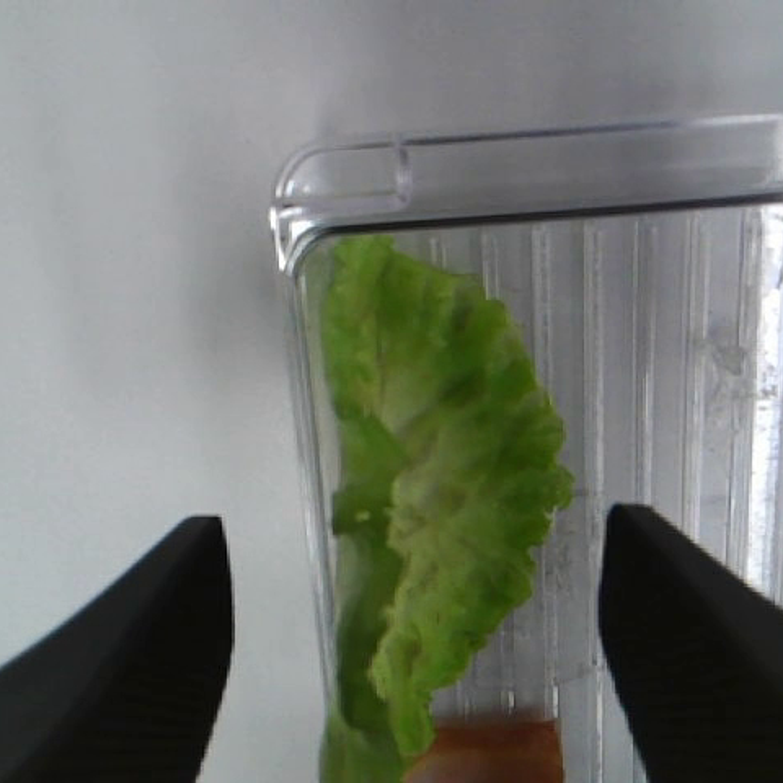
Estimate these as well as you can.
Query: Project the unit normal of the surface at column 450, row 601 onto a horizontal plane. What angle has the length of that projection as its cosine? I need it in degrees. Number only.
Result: 58
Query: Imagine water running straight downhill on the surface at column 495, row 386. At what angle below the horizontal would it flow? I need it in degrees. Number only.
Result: 0
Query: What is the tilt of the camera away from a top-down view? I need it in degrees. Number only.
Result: 19
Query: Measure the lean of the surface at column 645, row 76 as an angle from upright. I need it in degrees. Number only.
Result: 90
